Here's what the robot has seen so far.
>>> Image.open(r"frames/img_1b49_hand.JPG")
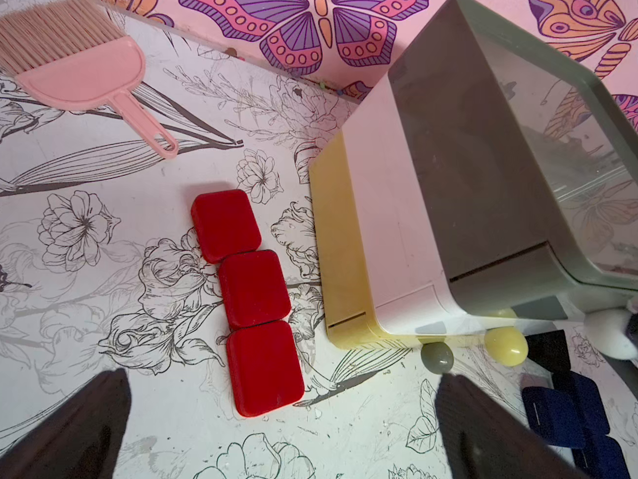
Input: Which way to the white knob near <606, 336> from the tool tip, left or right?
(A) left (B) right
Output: B
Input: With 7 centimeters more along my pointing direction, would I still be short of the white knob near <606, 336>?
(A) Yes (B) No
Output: A
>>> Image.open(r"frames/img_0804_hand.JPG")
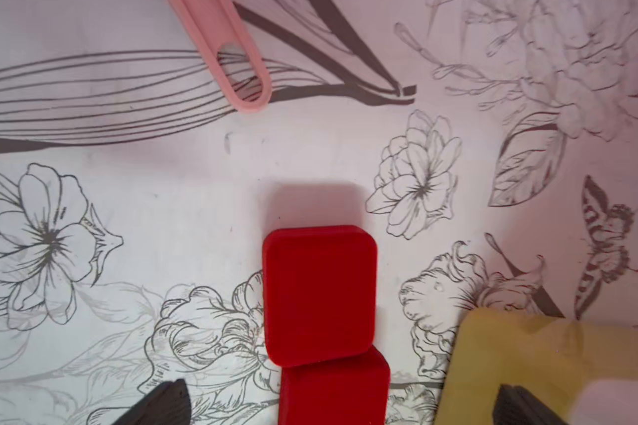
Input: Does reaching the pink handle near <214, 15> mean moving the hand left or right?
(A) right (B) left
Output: B
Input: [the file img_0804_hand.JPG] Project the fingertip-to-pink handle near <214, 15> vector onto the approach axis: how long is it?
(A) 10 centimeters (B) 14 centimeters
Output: A
